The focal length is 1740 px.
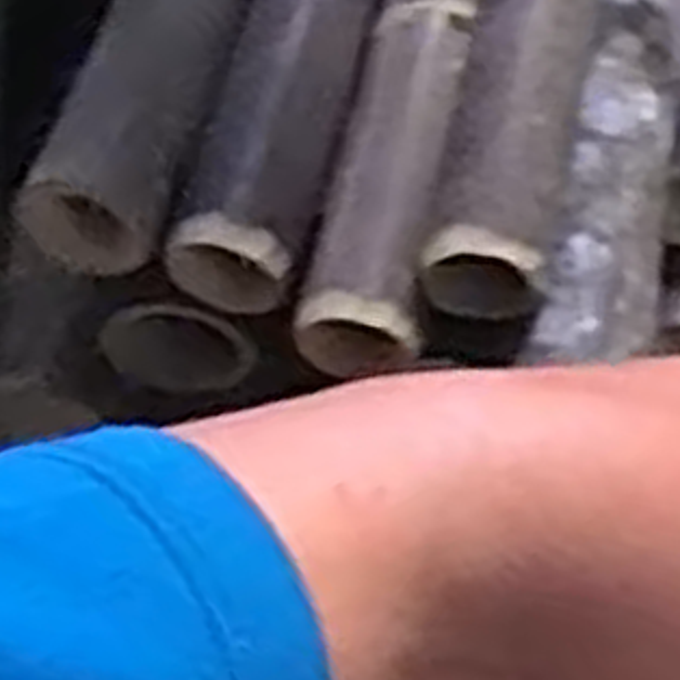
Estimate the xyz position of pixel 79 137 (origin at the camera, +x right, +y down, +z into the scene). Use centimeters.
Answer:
(-11.9, -9.3, 79.5)

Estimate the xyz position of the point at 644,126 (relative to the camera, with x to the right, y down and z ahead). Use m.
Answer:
(0.146, -0.102, 0.828)

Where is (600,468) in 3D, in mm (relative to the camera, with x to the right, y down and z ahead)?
(50, 25, 331)

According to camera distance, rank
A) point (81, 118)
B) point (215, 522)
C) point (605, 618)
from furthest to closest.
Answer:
1. point (81, 118)
2. point (605, 618)
3. point (215, 522)

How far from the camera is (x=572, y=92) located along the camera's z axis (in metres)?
0.81

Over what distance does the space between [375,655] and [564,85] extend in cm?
53.0

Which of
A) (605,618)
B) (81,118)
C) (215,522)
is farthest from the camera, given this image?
(81,118)

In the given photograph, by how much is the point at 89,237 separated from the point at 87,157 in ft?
0.12

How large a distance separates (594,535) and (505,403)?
3.0 centimetres

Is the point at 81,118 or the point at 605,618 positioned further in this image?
the point at 81,118

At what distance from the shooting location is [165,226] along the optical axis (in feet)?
2.61

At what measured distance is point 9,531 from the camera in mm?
278

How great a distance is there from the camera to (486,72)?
0.82 m

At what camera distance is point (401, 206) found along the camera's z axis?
79.4cm

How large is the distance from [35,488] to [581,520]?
10.4cm

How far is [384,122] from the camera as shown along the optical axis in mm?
827

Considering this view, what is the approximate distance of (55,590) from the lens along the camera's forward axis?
27.6 centimetres

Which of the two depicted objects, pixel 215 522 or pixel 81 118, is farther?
pixel 81 118

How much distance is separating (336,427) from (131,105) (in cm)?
50.8

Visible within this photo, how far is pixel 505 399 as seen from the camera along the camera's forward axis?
33.4 cm

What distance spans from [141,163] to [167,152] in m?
0.01

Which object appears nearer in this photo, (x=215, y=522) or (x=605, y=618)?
(x=215, y=522)

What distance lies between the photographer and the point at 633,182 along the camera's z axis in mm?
799
